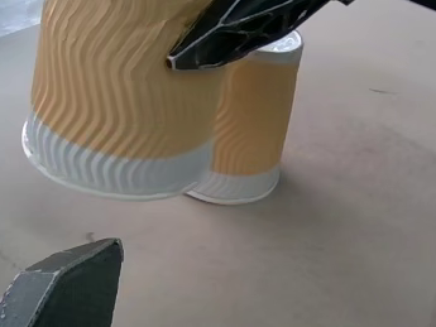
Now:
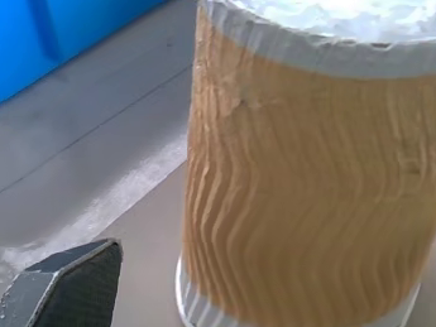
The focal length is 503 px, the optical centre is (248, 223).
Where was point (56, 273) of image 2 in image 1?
on the gripper
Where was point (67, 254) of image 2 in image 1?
on the gripper
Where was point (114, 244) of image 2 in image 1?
on the gripper
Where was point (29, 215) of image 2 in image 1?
out of view
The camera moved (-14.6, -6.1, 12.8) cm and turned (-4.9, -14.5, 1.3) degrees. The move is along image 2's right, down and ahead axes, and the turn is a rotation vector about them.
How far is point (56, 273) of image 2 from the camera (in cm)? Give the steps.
Match in image 1: it moves with the camera, so can't triangulate
Estimated depth ≈ 7.5 cm
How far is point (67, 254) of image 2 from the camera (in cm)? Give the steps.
Match in image 1: it moves with the camera, so can't triangulate
Estimated depth ≈ 8.7 cm
